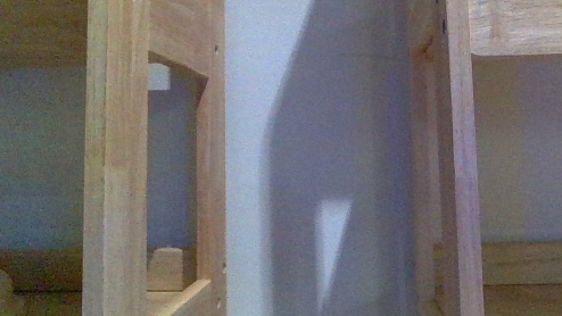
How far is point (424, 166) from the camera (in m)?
0.580
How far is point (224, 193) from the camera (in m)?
0.617
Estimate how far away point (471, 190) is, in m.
0.343
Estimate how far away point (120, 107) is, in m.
0.364
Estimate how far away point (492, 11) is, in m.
0.352
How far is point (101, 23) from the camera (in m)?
0.350
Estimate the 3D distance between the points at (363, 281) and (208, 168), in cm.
29.1
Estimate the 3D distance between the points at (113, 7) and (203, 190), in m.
0.275
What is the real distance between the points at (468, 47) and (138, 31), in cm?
28.9
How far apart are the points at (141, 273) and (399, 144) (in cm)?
36.7
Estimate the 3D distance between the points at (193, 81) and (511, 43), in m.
0.397
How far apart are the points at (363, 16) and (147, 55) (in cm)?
36.3
